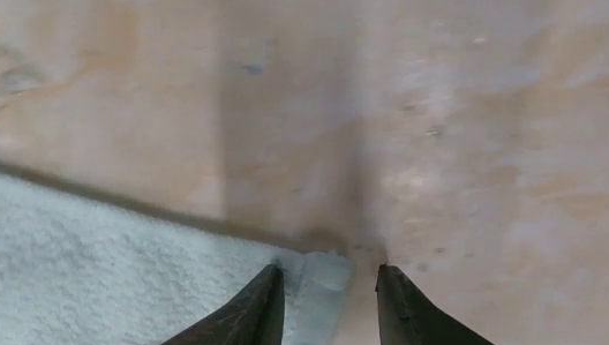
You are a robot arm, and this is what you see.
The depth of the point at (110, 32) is 13.0cm.
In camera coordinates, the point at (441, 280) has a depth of 15.3cm.
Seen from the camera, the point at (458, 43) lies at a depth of 13.1cm.
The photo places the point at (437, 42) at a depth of 13.0cm.
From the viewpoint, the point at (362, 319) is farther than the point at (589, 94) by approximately 2.3cm.
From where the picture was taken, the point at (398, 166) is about 14.1cm away.
